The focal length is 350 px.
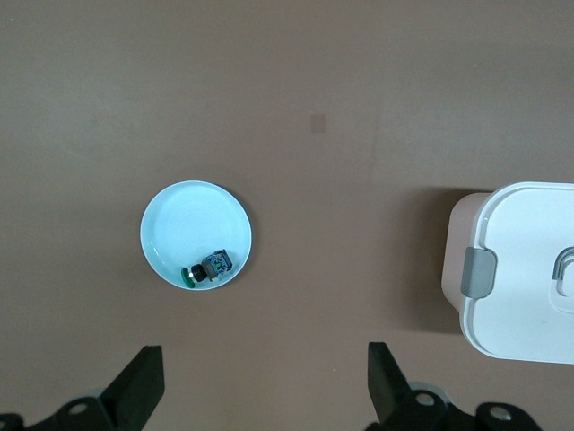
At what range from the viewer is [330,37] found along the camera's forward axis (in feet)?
1.771

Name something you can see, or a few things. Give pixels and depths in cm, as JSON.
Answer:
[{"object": "box", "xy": [529, 270], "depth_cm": 44.0}]

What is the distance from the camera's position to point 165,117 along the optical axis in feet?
1.839

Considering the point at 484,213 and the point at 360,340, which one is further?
the point at 360,340

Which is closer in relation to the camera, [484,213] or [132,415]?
[132,415]

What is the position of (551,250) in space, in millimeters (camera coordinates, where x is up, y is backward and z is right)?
(-40, -436, 331)

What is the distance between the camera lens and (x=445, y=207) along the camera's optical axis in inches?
22.77

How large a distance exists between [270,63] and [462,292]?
43.8cm

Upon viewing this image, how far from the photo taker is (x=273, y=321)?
61.1cm

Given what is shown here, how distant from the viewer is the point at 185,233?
0.589 metres

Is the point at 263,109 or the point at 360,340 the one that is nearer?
the point at 263,109

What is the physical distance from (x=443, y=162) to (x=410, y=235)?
0.433 ft

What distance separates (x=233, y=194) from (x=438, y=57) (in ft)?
1.287

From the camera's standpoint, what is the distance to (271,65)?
547 mm

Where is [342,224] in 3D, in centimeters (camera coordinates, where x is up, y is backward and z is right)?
(-0.8, -58.5, 8.8)

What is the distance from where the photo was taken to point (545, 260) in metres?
0.438

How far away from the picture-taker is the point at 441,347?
2.018ft

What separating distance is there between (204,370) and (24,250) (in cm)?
37.5
